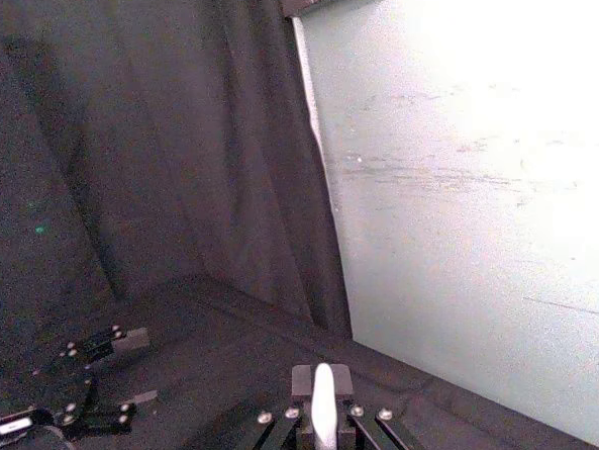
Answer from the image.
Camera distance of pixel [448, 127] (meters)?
0.652 m
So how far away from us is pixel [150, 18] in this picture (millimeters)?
724 mm
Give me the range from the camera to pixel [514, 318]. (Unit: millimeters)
675 mm
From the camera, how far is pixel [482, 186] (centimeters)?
64.2 cm
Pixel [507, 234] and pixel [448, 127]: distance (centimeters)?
19.5 cm
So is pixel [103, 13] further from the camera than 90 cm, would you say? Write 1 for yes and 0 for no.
0
